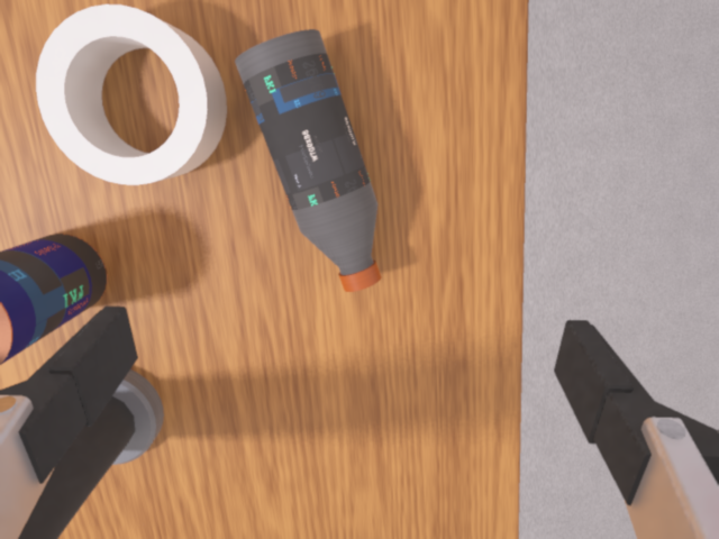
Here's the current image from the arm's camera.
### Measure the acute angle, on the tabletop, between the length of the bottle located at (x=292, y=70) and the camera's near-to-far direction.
Around 22 degrees.

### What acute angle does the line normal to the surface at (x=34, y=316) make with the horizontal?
Around 0 degrees.

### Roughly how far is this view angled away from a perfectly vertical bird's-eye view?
Around 16 degrees.

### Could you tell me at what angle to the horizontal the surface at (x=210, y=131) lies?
Around 90 degrees.

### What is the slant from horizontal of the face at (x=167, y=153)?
Around 0 degrees.

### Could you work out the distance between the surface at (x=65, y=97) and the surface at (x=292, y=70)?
Around 15.4 cm.

